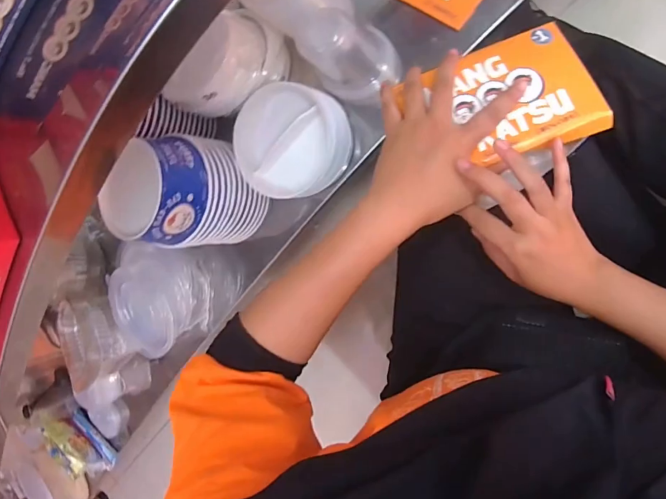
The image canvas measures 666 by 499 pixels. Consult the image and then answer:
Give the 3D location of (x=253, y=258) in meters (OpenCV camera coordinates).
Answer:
(-0.126, 0.014, 0.694)

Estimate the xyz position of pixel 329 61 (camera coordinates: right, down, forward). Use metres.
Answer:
(-0.008, -0.194, 0.430)

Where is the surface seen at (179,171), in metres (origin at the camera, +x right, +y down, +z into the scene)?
(-0.159, -0.079, 0.431)

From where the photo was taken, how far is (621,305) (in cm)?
30.3

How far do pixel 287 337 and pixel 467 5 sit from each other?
41.8 cm

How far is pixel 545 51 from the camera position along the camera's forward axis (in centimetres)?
32.9

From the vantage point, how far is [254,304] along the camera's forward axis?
0.370 meters

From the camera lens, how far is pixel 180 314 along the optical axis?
22.37 inches

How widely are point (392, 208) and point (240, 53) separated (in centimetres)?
24.9

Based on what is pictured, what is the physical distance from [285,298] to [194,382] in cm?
10.6

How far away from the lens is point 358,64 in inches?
19.16

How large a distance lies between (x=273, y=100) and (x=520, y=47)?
0.275 metres

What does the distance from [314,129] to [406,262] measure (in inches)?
7.22

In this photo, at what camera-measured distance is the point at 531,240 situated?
32.0 centimetres

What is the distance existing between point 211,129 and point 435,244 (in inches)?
13.48

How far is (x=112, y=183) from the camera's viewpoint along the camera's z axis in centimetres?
43.6

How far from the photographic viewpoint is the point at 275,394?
0.331 m

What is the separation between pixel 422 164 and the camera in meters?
0.345
